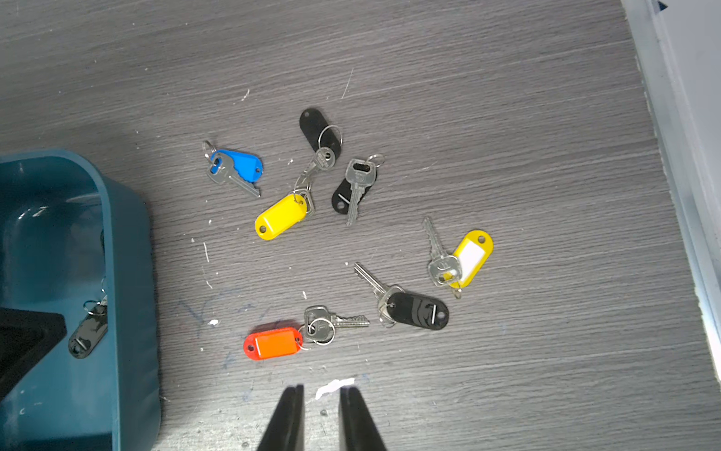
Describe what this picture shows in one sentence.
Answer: Several keys with blue, black, yellow and red-orange tags lie scattered on a grey wood-grain surface beside a blue bin, with dark gripper fingers at the bottom edge.
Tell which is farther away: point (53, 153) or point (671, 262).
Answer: point (671, 262)
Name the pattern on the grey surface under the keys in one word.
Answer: Woodgrain
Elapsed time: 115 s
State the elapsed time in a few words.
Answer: 115 seconds
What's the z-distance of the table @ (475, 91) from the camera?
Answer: approx. 0.276 metres
